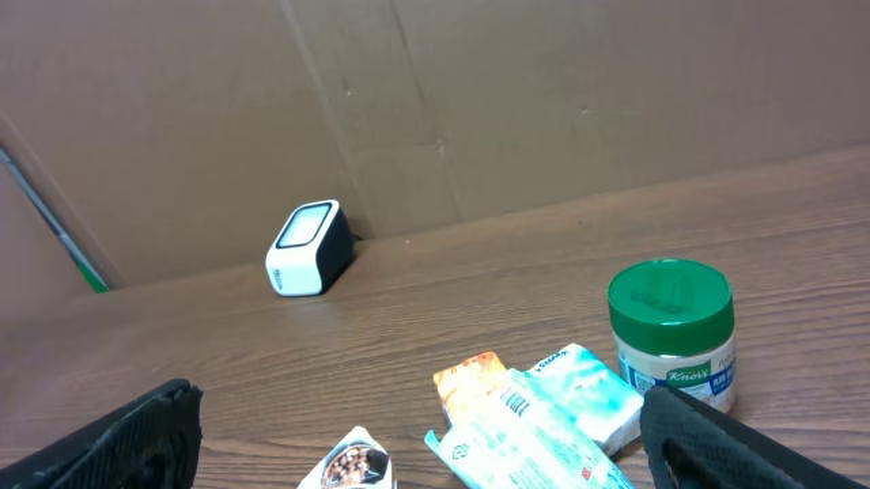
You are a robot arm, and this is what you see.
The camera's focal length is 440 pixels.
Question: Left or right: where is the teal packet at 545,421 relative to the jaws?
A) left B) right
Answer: B) right

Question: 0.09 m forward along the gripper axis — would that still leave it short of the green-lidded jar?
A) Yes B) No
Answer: A) Yes

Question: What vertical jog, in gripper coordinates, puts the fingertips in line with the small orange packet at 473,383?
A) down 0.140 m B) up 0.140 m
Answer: A) down 0.140 m

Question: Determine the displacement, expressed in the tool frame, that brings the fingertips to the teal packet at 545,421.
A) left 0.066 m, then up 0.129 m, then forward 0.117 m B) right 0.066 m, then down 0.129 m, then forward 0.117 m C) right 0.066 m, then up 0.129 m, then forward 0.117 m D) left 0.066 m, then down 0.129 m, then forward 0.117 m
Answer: B) right 0.066 m, then down 0.129 m, then forward 0.117 m

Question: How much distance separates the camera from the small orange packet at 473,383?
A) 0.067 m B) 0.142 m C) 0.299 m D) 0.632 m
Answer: C) 0.299 m

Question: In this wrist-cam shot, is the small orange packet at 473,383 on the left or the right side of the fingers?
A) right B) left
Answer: A) right

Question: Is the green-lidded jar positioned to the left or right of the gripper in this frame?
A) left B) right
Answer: B) right

